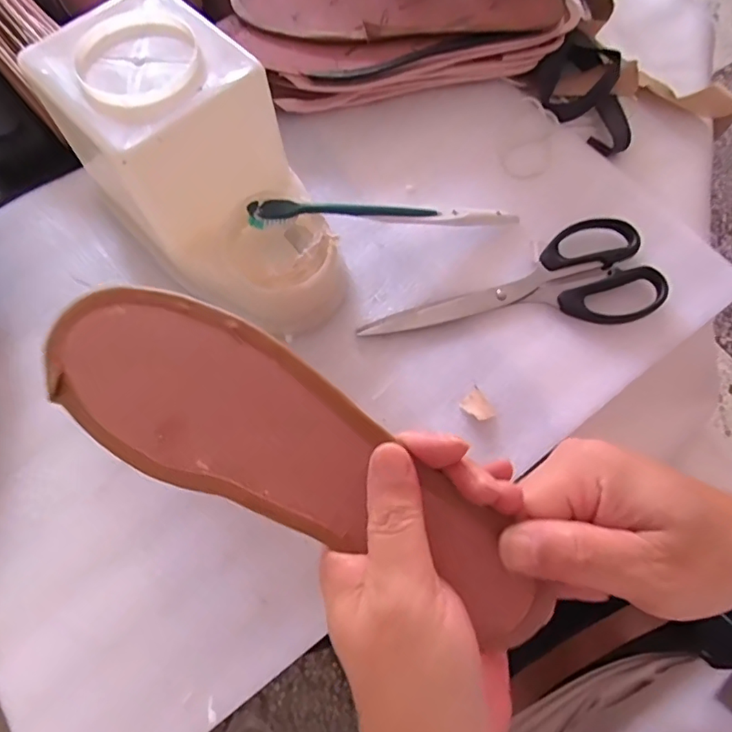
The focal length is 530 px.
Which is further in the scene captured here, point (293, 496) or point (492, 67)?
point (492, 67)

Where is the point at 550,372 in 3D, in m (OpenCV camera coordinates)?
(0.117, 0.004, 0.335)

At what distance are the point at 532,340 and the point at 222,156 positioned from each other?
0.219 meters

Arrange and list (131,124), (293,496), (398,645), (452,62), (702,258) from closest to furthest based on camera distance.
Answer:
(398,645)
(293,496)
(131,124)
(702,258)
(452,62)

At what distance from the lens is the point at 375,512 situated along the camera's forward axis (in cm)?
21.1

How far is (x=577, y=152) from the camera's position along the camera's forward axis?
15.86 inches

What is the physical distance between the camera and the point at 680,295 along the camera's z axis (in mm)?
344

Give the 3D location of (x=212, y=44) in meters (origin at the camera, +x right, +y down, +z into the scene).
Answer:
(-0.085, -0.179, 0.293)

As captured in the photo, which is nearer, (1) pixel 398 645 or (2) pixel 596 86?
(1) pixel 398 645

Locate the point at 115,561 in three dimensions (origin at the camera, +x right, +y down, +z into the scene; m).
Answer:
(-0.139, 0.108, 0.292)

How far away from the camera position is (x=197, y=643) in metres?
0.278

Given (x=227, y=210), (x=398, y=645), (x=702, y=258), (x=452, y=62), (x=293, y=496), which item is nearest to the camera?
(x=398, y=645)

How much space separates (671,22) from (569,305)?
1.085 feet

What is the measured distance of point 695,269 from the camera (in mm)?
359

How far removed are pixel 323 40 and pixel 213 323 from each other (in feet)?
0.917

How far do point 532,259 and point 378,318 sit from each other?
0.116 metres

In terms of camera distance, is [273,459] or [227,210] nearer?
[273,459]

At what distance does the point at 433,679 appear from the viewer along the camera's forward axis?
18.9cm

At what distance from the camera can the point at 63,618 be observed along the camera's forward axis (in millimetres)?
282

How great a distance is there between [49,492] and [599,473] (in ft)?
0.995

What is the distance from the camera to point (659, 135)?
417 mm

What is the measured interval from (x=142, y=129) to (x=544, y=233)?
0.864 ft

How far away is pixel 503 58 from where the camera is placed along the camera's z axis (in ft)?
1.374
